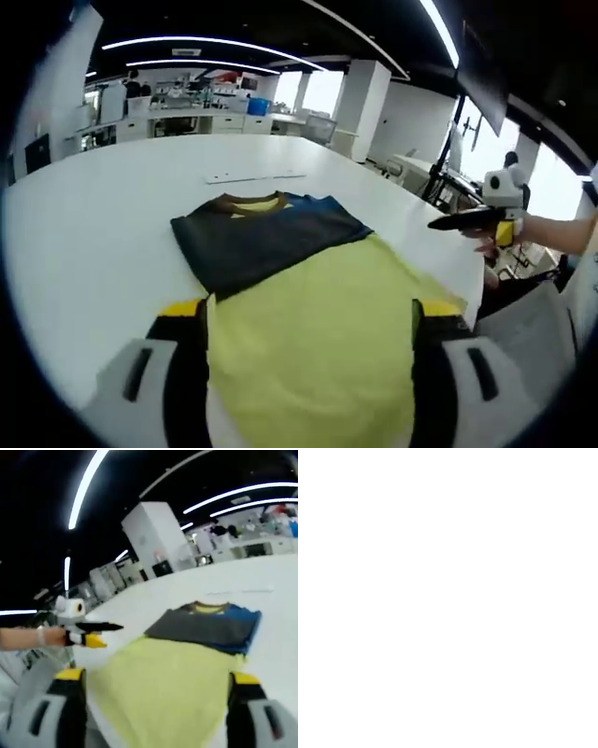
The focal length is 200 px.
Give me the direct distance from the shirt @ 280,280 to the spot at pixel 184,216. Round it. ~20 cm.
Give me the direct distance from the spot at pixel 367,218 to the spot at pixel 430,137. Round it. ~484 cm.
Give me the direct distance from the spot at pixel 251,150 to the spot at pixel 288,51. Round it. ~543 cm.
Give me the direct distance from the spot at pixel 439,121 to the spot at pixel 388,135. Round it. ~147 cm.
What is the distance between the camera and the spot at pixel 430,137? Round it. ~384 cm.
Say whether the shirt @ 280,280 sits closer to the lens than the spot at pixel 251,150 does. Yes.
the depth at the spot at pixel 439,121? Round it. ~356 cm.
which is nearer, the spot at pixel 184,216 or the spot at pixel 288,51 The spot at pixel 184,216.
